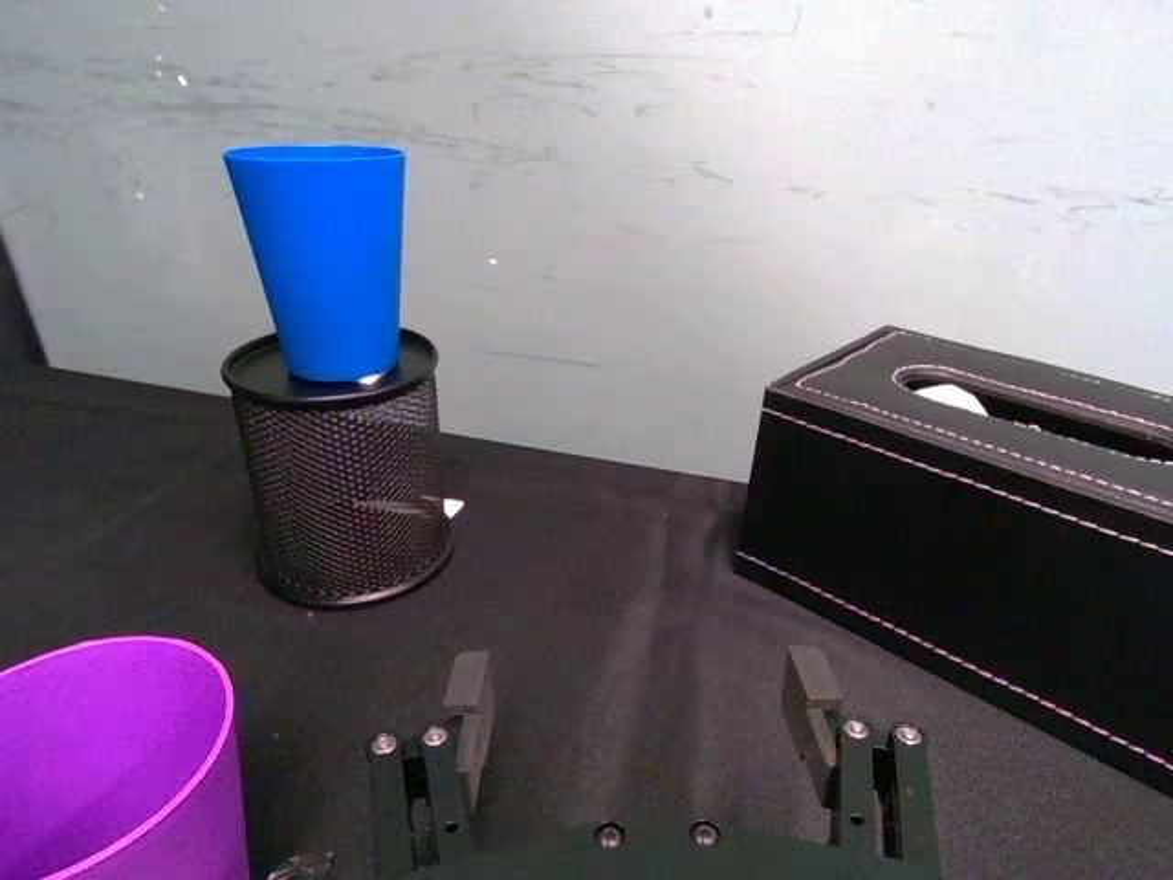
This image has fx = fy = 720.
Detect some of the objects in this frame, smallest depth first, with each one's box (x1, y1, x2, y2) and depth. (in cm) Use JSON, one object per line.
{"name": "purple cup", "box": [0, 636, 247, 880], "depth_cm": 17.8}
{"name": "blue cup", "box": [224, 145, 405, 381], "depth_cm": 24.6}
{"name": "black tissue box", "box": [737, 328, 1173, 794], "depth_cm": 25.3}
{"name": "black mesh pen holder", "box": [222, 330, 453, 607], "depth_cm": 27.9}

